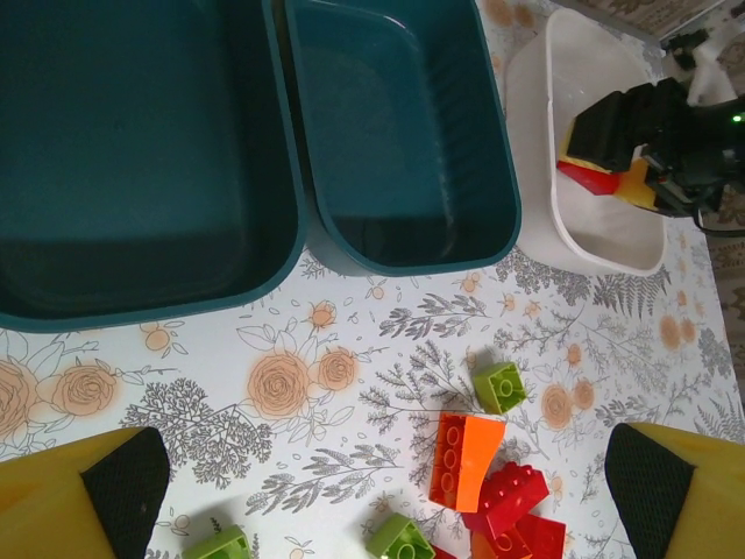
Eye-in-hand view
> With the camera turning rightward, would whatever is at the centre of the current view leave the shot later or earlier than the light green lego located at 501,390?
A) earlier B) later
A
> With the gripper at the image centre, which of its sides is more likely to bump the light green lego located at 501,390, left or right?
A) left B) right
B
